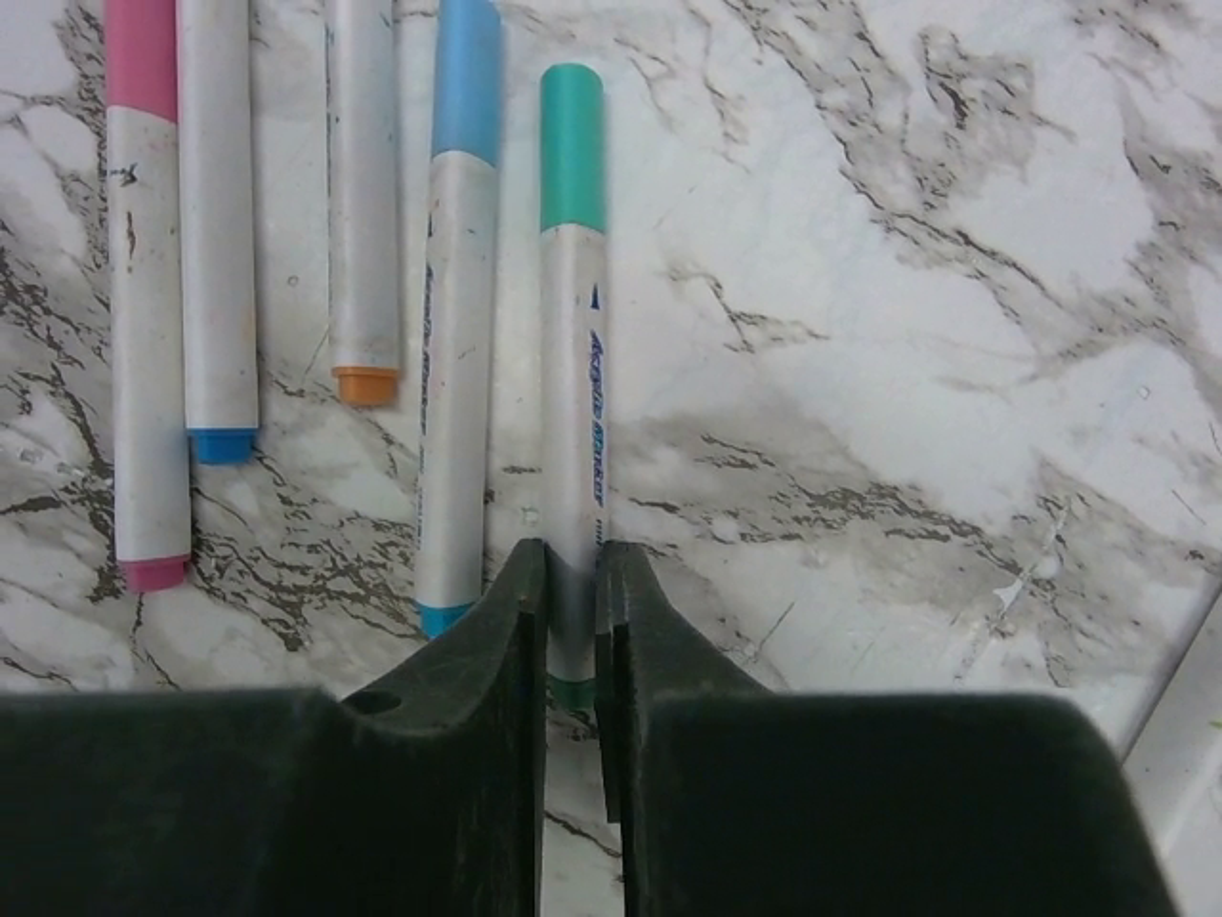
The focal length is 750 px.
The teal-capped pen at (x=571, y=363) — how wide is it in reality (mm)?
I'd say 12 millimetres.
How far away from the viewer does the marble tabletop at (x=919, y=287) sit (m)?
I'd estimate 0.151 metres.
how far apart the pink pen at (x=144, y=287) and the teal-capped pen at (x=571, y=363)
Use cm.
It comes to 8.4 centimetres.
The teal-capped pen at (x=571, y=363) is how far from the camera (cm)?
That's 14.1 centimetres.
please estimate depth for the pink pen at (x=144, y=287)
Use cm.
It's roughly 14.3 centimetres from the lens.
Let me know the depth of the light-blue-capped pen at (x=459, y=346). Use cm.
14.1 centimetres or so.
